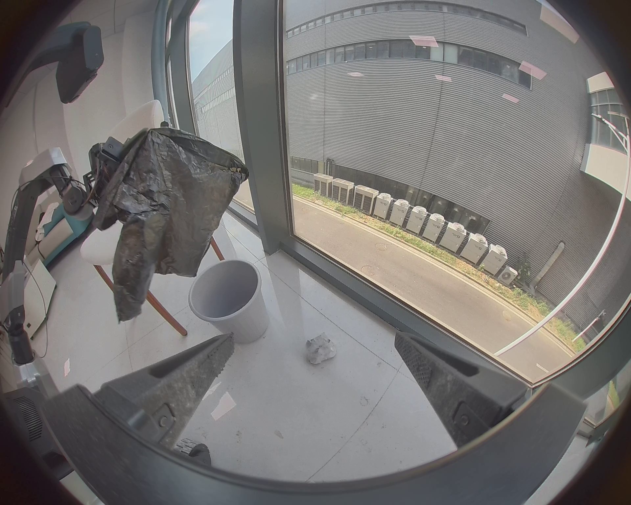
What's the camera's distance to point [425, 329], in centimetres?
52.5 centimetres
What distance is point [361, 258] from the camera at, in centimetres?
68.9 centimetres
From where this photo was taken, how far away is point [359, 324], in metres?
0.613 metres
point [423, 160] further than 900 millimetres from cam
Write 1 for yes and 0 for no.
0
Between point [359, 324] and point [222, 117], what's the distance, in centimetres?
151.7 centimetres
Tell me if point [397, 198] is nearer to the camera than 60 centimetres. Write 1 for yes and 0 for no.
1
